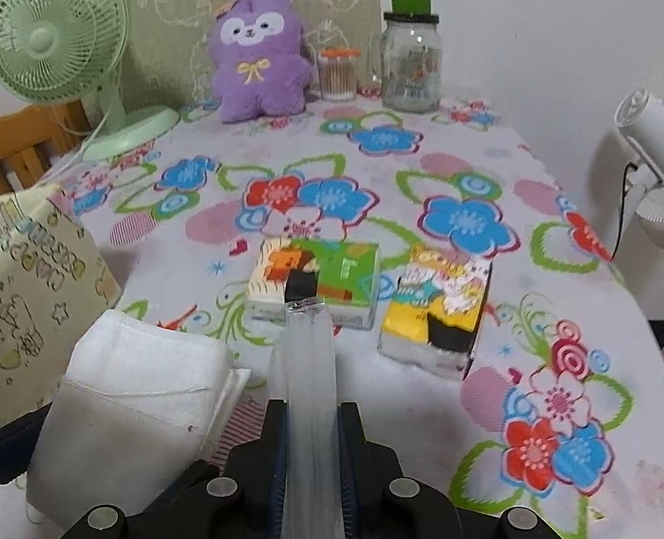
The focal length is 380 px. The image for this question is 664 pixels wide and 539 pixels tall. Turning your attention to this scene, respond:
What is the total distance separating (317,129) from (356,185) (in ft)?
0.50

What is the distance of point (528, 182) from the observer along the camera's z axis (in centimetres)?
34.2

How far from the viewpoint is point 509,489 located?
0.463ft

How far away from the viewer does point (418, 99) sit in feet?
1.53

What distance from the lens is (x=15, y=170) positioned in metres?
0.63

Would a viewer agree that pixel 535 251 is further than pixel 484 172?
No

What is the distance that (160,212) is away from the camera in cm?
33.4

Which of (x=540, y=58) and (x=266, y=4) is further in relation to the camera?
(x=540, y=58)

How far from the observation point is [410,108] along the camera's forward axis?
477 millimetres

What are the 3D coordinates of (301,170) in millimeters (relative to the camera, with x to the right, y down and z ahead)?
(-29, -97, 367)

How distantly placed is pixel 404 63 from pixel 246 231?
12.71 inches

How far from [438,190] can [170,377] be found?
28.0 cm

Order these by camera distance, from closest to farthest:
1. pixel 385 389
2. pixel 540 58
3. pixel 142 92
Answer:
pixel 385 389 → pixel 540 58 → pixel 142 92

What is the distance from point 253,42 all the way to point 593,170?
0.69 metres

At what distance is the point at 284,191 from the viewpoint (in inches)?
13.36

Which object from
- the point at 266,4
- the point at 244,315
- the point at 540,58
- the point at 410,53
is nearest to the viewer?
the point at 244,315

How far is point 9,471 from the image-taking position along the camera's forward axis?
0.08 m

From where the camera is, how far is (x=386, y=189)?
33.1 cm

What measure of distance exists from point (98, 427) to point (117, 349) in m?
0.03

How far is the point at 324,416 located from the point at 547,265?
8.63 inches

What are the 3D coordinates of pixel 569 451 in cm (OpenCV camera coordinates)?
(12.2, 8.7, 15.0)

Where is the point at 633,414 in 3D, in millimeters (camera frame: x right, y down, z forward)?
(176, 75, 158)

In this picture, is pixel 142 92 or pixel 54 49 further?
pixel 142 92
